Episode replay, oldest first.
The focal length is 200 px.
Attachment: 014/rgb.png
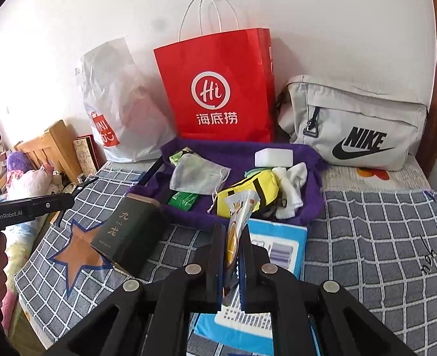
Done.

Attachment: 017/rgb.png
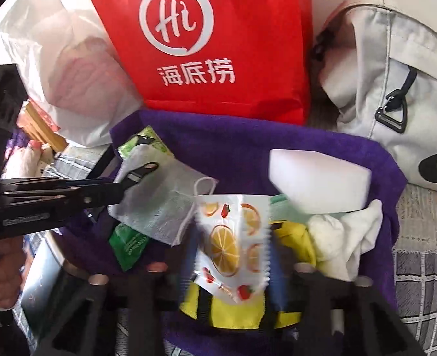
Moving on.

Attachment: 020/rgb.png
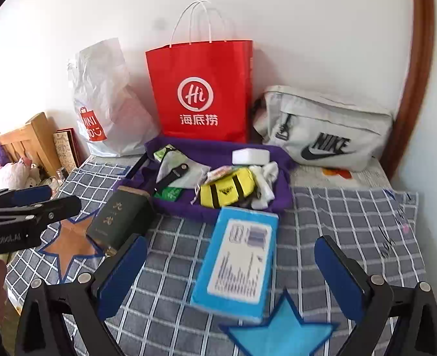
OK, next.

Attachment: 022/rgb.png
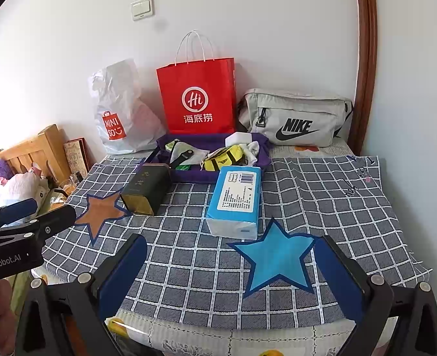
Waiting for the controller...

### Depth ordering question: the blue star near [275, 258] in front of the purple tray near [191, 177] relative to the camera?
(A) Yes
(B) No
A

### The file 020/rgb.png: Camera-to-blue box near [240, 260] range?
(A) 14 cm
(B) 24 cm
B

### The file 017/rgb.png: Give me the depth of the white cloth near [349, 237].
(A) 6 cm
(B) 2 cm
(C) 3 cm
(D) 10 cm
D

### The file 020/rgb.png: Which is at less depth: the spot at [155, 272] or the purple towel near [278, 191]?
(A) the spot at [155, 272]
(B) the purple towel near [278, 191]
A

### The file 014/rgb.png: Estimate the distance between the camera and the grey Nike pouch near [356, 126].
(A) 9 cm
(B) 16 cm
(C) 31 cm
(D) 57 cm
C

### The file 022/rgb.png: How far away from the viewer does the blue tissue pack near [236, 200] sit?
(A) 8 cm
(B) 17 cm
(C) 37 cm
C

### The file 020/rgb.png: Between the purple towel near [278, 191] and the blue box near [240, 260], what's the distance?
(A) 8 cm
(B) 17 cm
B

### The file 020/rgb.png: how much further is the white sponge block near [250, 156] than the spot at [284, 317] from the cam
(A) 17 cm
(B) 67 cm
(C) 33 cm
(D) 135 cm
A

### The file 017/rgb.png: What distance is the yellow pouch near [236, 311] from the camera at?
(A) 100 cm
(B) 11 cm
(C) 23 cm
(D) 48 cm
B

